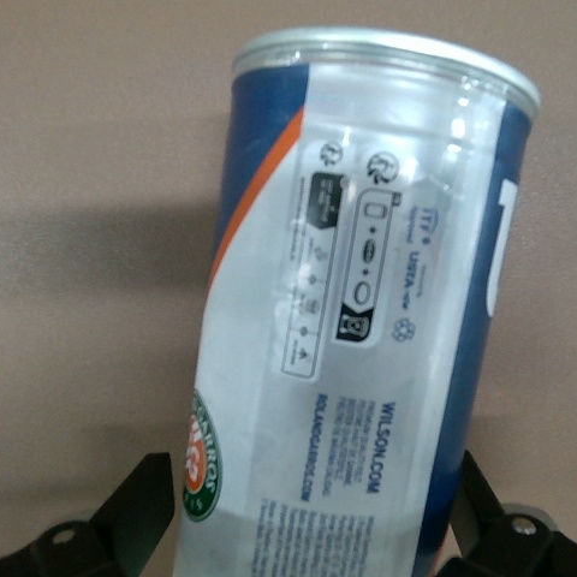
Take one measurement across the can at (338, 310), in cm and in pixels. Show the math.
Actual span: about 6.5 cm
Opposite edges: (209, 294), (487, 329)
Span in pixels = sqrt((487 - 209)^2 + (329 - 294)^2) = 280 px
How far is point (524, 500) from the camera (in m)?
0.172
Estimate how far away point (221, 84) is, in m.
0.150
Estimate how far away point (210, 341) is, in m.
0.106
